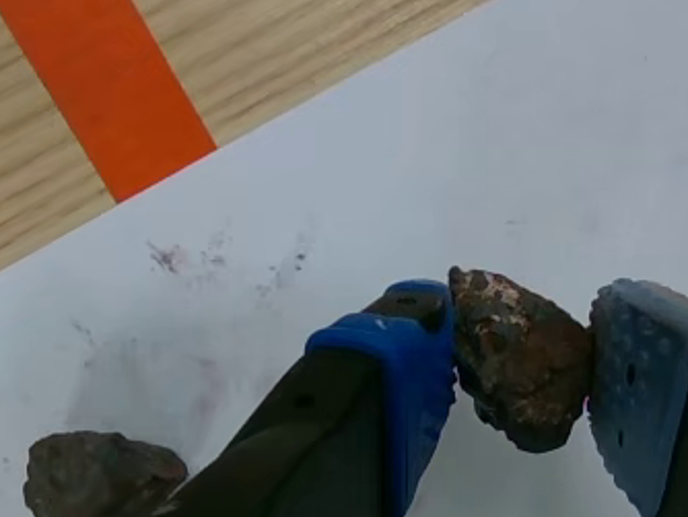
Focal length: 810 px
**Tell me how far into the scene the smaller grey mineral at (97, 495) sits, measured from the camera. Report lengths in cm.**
13 cm

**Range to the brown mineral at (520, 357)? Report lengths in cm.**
13 cm

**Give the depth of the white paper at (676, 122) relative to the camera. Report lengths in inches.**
6 in

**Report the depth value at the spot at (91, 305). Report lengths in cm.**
15 cm

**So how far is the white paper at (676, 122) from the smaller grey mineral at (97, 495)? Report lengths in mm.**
121 mm

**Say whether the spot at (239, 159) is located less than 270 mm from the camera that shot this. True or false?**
true

